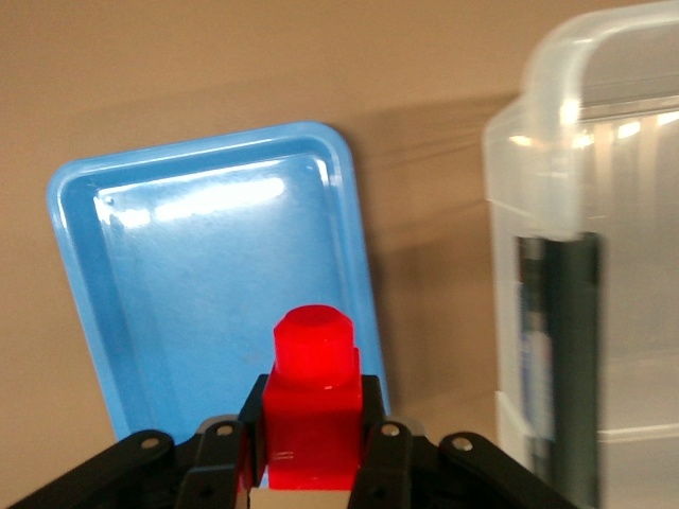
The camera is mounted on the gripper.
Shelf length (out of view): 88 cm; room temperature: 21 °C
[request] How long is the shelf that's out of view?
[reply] 88 cm
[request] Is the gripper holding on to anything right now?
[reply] Yes, it's holding a red block with a rounded knob on top.
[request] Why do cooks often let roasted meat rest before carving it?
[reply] Resting helps the meat keep more of its juices when it's cut.
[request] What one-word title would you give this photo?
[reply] Gripping
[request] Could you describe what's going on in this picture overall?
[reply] A black gripper holds a bright red block above a tan surface, in front of a shiny blue tray. On the right is a clear plastic container with something dark and upright showing in it. The picture is a little blurry.
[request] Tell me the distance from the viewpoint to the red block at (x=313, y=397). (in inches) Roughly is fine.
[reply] 5 inches
